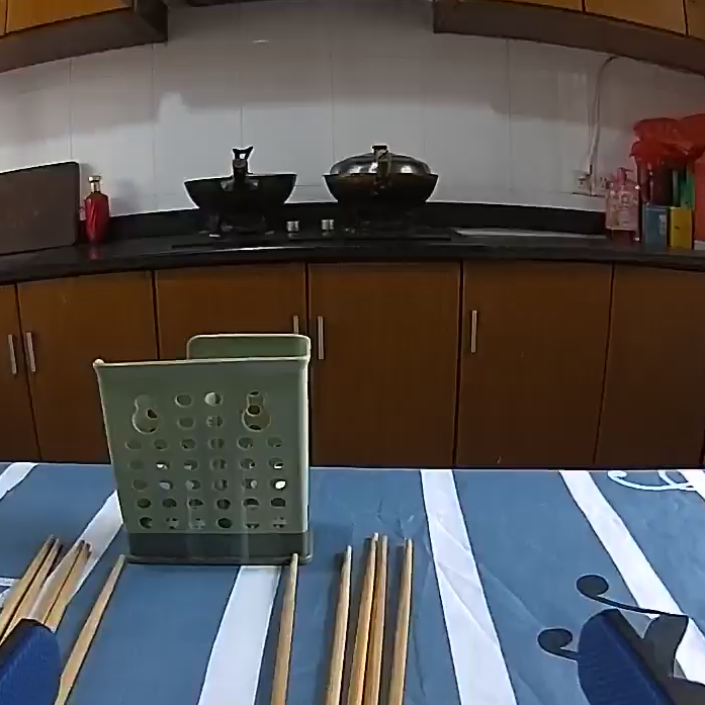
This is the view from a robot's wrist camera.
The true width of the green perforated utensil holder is 12.7 centimetres.
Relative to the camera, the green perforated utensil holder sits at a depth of 38.2 centimetres.
